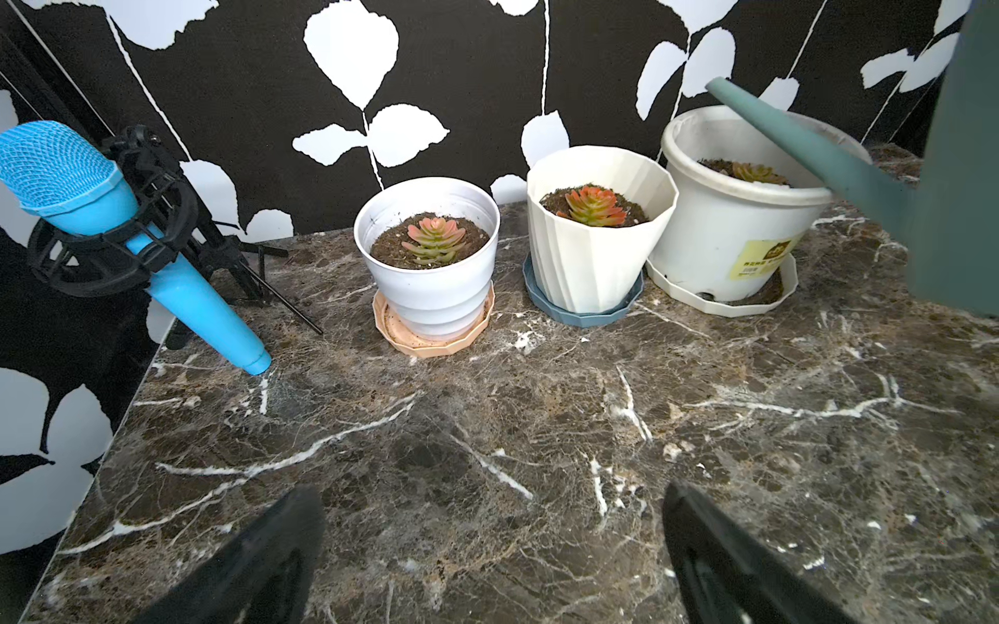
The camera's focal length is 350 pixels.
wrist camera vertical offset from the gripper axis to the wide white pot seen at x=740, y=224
up: 0.5 cm
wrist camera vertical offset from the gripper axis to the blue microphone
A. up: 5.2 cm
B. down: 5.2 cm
A
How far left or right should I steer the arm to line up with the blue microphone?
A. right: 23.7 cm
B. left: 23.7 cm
B
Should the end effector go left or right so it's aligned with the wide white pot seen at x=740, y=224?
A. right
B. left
A
